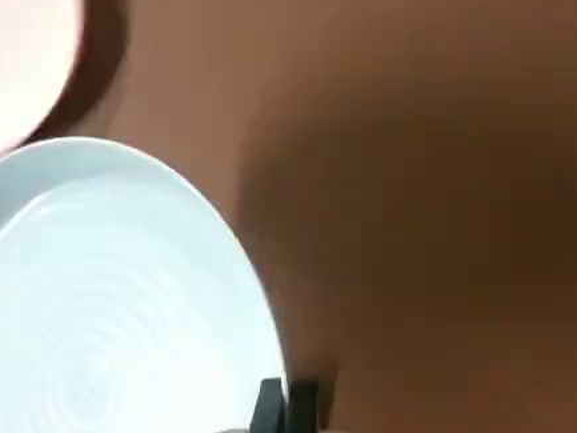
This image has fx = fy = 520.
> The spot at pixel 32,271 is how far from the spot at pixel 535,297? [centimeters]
It comes to 25.4 cm.
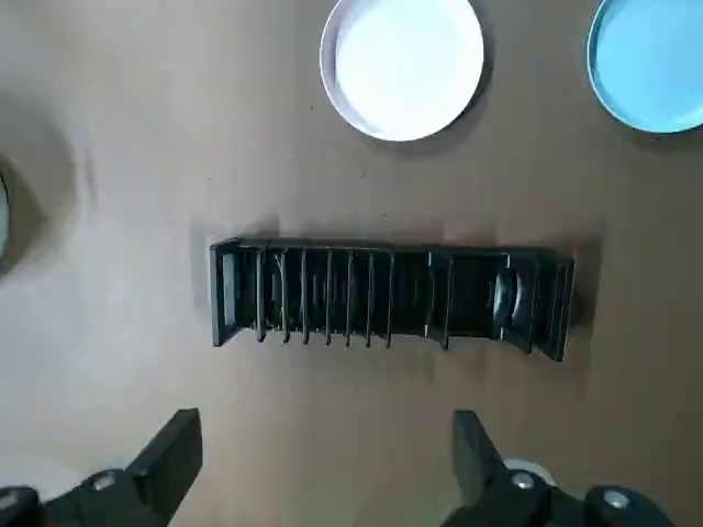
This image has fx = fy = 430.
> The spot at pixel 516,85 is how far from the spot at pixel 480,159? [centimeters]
It comes to 9.4 cm.
